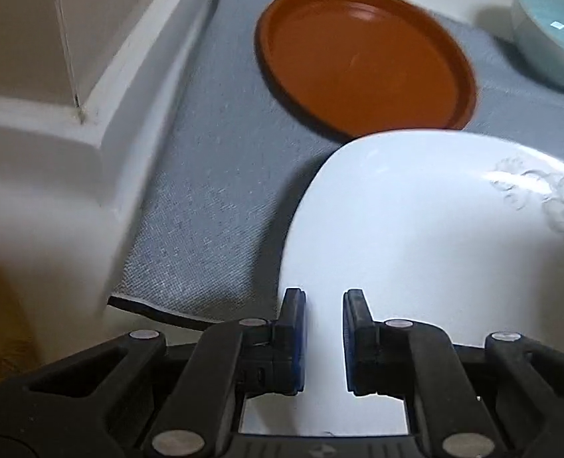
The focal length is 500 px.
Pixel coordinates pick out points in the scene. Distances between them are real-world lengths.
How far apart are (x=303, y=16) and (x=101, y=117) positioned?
0.18m

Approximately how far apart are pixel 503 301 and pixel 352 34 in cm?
21.8

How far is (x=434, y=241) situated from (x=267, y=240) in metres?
0.09

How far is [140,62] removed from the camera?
25.5 cm

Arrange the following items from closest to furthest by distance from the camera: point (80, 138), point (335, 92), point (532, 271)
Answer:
point (80, 138) → point (532, 271) → point (335, 92)

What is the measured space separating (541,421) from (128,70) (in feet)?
0.81

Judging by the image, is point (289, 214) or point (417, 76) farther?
point (417, 76)

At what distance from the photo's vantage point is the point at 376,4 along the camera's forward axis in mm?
360

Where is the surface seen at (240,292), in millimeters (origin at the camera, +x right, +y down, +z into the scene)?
(-20, 30, 236)

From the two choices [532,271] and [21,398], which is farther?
[532,271]

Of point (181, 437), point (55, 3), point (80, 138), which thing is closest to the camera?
point (181, 437)

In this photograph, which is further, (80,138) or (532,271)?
(532,271)

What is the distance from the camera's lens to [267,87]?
30.1 cm

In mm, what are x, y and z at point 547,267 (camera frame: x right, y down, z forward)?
(152, 25, 259)

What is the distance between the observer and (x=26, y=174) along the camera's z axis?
248 mm

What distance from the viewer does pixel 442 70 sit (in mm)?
348

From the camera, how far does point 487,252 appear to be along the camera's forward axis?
0.867 ft

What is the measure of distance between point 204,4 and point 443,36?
0.19 meters

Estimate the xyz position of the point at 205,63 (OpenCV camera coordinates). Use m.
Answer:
(-0.049, -0.101, 0.294)

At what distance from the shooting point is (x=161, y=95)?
300 mm

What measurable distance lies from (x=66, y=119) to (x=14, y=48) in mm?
44

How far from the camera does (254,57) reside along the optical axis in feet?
1.02

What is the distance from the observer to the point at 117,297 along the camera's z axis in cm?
22.0
